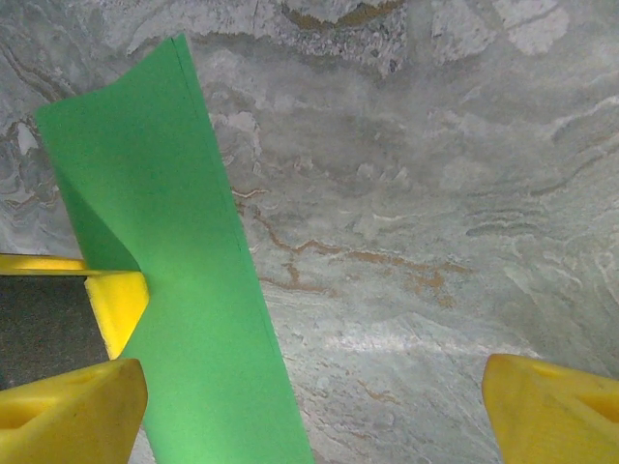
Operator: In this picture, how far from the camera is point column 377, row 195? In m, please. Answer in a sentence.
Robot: Point column 377, row 195 appears at a camera distance of 0.118 meters.
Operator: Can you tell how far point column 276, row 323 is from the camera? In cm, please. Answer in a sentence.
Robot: The distance from the camera to point column 276, row 323 is 15.1 centimeters.
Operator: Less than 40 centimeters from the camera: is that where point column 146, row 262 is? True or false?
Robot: True.
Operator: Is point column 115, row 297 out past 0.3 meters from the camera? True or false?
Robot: False.
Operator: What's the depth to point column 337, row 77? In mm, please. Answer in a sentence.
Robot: Point column 337, row 77 lies at roughly 116 millimeters from the camera.
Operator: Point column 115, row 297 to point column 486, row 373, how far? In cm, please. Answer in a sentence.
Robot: Point column 486, row 373 lies at a distance from point column 115, row 297 of about 13.5 centimeters.
